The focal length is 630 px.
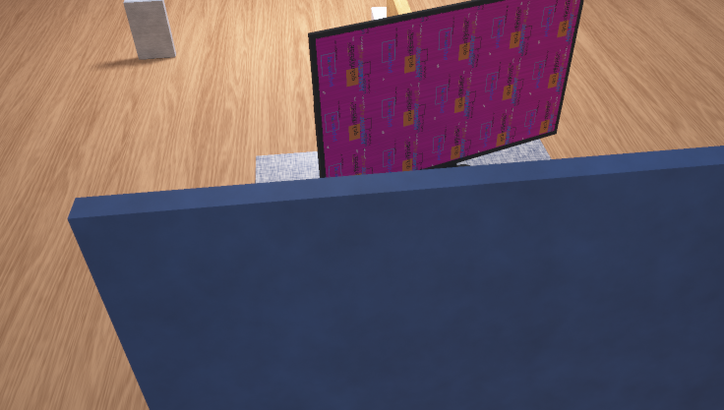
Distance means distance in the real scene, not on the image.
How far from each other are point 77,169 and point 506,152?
70.27 inches

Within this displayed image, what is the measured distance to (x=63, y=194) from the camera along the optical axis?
238.0cm

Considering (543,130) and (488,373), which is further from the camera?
(543,130)

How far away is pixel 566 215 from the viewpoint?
41.6 centimetres

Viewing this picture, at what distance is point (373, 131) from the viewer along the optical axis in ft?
3.718

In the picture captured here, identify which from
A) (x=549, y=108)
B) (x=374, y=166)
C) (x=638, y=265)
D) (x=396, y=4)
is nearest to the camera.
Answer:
(x=638, y=265)

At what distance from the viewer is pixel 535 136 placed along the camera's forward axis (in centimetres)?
132.1

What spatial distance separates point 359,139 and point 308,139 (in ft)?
4.995

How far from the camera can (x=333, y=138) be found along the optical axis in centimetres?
110.6

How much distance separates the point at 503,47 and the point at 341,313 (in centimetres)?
82.7

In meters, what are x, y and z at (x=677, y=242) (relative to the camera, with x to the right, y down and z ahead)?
(0.225, 0.027, 0.444)

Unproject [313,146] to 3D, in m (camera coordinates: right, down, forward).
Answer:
(-0.197, -0.236, 2.584)

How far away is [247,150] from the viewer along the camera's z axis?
2573 mm

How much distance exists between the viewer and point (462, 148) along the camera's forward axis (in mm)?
1253

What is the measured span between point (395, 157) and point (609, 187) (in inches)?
31.42

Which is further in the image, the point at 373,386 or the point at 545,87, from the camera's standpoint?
the point at 545,87

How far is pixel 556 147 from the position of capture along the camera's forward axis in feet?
8.329

